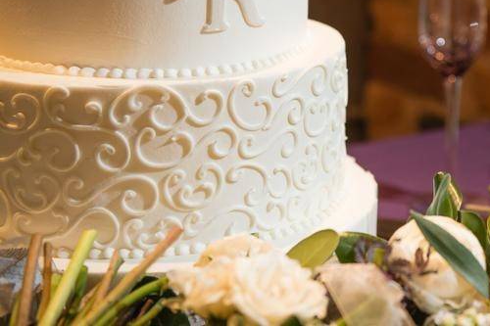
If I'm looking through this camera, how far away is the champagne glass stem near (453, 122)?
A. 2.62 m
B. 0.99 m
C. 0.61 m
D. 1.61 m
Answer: D
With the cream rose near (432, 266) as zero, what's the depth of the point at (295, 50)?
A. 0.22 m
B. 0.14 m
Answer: A
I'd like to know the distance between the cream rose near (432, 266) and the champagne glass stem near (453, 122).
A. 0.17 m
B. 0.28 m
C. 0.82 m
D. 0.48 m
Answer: D
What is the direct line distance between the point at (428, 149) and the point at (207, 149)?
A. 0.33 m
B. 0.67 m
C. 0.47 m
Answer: C
